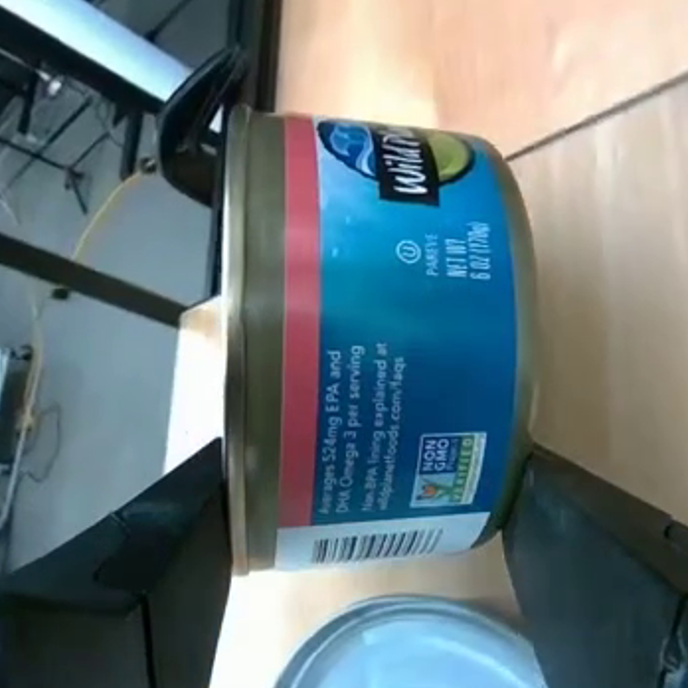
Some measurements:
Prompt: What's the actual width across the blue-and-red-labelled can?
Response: 4 cm.

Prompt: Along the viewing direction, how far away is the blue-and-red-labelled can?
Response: 8 cm.

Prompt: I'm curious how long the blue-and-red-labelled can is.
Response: 6 cm.

